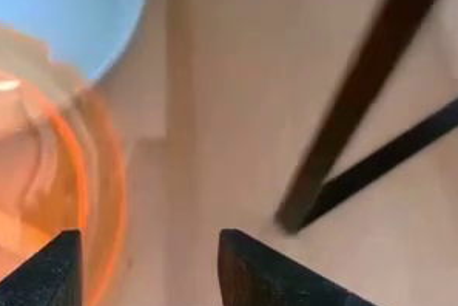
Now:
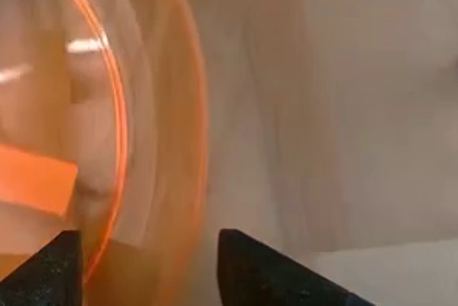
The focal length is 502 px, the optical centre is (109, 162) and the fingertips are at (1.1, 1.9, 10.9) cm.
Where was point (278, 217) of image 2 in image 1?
[165, 285]
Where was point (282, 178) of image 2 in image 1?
[171, 264]
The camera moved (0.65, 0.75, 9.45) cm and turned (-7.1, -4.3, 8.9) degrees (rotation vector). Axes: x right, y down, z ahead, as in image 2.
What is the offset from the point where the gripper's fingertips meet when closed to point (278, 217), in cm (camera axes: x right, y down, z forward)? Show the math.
Match in image 1: (165, 285)
Lens distortion: small
With the camera's turn undone = (165, 285) rotated by (7.1, 4.3, -8.9) degrees = (215, 209)
Disparity in x = 215 - 278 = -63 px
Pixels from centre = 215 - 109 = 106 px
Depth = (focal length · move right - pixels from centre · move ahead) / disparity = (502 · 0.65 - 106 · 9.45) / (-63) = (326.3 - 1001.7) / (-63) = -675.4 / (-63) = 10.7 cm
Right of the camera = (x - centre x) · depth / focal length = (278 - 109) · 10.7 / 502 = 3.6 cm
Down from the camera = (y - centre y) · depth / focal length = (217 - 162) · 10.7 / 502 = 1.2 cm
Offset = (right, down, depth) - fingertips = (3.6, 1.2, 10.7) - (1.1, 1.9, 10.9) = (2.5, -0.7, -0.2) cm
Would the fingertips close on that exact spot? maybe
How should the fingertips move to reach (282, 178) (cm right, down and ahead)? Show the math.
Match in image 1: (171, 264)
Lens distortion: small
With the camera's turn undone = (171, 264) rotated by (7.1, 4.3, -8.9) degrees = (219, 188)
Disparity in x = 219 - 282 = -63 px
Pixels from centre = 219 - 109 = 110 px
Depth = (focal length · move right - pixels from centre · move ahead) / disparity = (502 · 0.65 - 110 · 9.45) / (-63) = (326.3 - 1039.5) / (-63) = -713.2 / (-63) = 11.3 cm
Right of the camera = (x - centre x) · depth / focal length = (282 - 109) · 11.3 / 502 = 3.9 cm
Down from the camera = (y - centre y) · depth / focal length = (178 - 162) · 11.3 / 502 = 0.4 cm
Offset = (right, down, depth) - fingertips = (3.9, 0.4, 11.3) - (1.1, 1.9, 10.9) = (2.8, -1.5, 0.4) cm
Would the fingertips close on that exact spot? maybe
